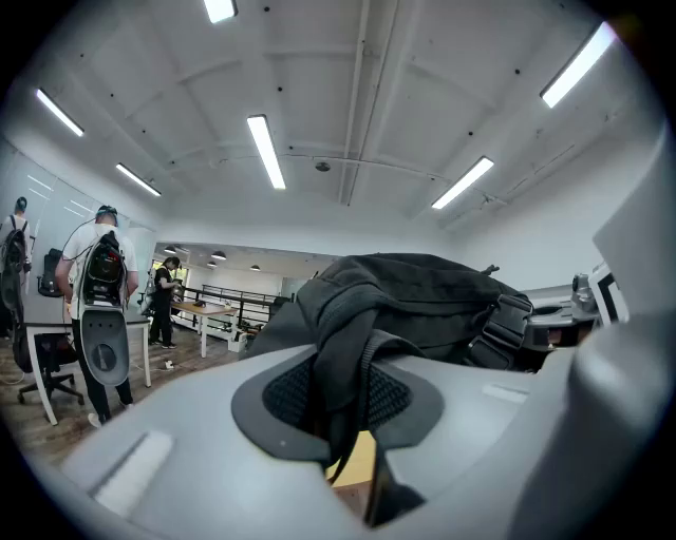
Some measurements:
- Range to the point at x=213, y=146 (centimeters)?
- 223.4 cm
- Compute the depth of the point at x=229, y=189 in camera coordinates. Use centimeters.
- 358.5 cm
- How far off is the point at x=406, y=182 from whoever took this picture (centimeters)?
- 282.5 cm
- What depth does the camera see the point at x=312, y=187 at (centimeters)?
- 345.4 cm
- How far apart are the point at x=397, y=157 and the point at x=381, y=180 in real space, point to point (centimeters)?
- 62.0 cm
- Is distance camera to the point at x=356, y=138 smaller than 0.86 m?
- no
